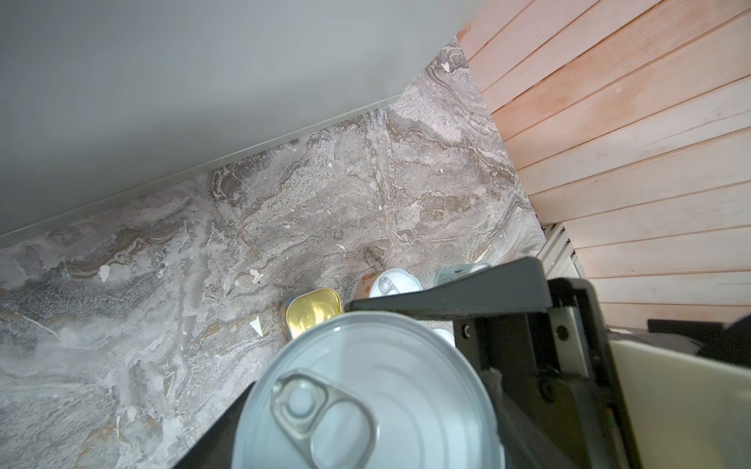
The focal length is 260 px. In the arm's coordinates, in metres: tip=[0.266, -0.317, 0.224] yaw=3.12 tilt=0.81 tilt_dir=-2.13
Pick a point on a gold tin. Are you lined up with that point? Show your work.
Gold tin: at (306, 310)
Spot straight below the gripper: (365, 394)
Gap right in the picture: about 0.023 m (measured in the arm's xy plane; from this camera angle, the point appears left of the landing spot)
Gap up in the picture: about 0.024 m
Picture right, in the arm's axes = (cos(yaw), sin(yaw)) = (cos(3.12), sin(3.12)) = (-1.000, 0.022)
Picture up, in the arm's axes = (-sin(yaw), cos(yaw)) = (-0.022, -1.000)
Move = gap right * picture right + gap up * picture up = 0.023 * (-1.000, 0.022) + 0.024 * (-0.022, -1.000) = (-0.024, -0.023) m
Goal = tip + move = (0.266, -0.317) + (-0.024, -0.023) = (0.242, -0.340) m
Length of the move = sqrt((-0.024)^2 + (-0.023)^2) = 0.033 m
Lined up (within 0.02 m)? 0.033 >= 0.02, so no
